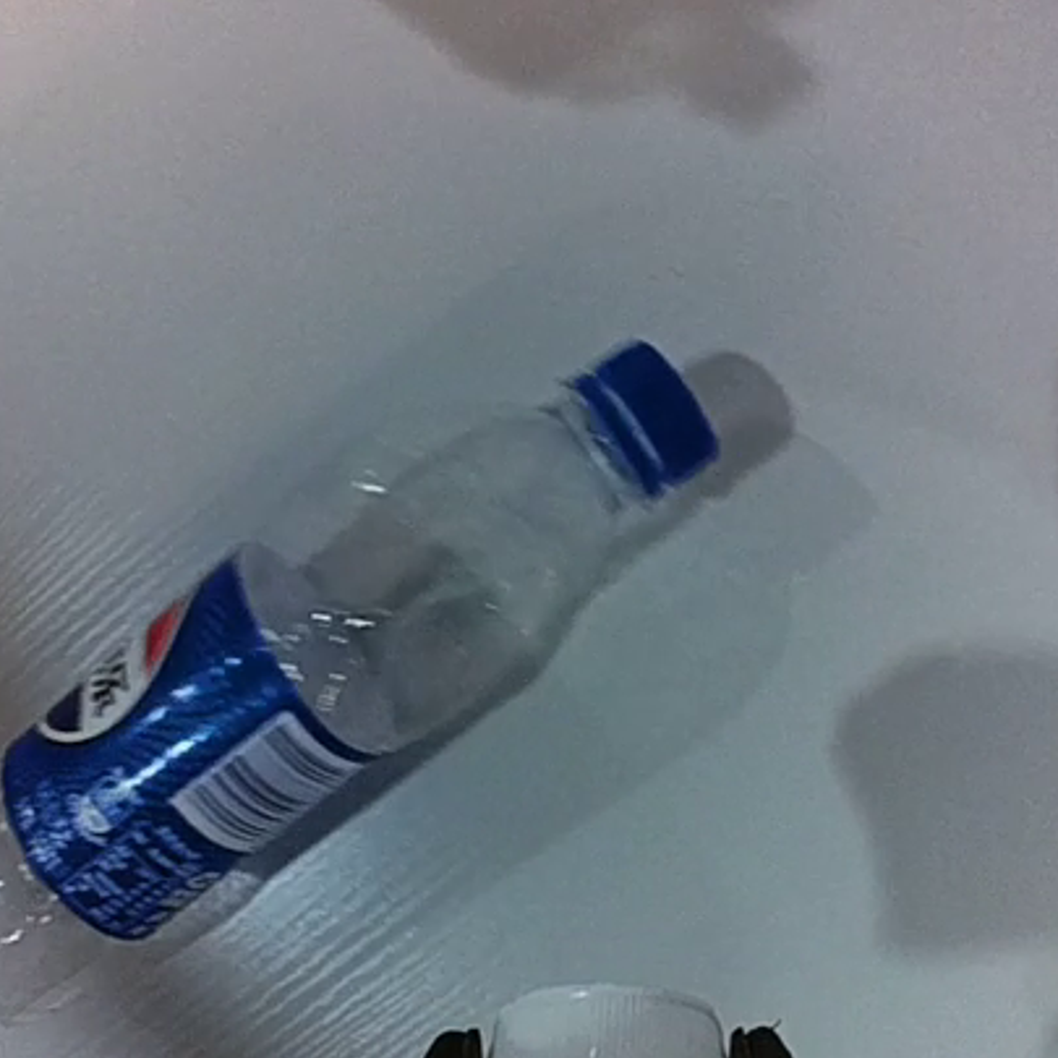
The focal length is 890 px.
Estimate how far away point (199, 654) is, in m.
0.161
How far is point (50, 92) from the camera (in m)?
0.228
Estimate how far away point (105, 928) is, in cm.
16.6
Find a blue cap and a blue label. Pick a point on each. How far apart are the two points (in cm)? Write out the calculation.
Blue cap: pixel (633, 390), depth: about 17.4 cm
Blue label: pixel (186, 751), depth: about 15.8 cm
Difference in the image plane: about 11.1 cm
Depth difference = 17.4 - 15.8 = 1.6 cm
Distance = sqrt(difference in the image plane^2 + depth difference^2) = sqrt(11.1^2 + 1.6^2) = 11.2 cm
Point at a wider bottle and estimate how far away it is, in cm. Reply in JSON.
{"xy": [291, 672], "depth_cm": 15.8}
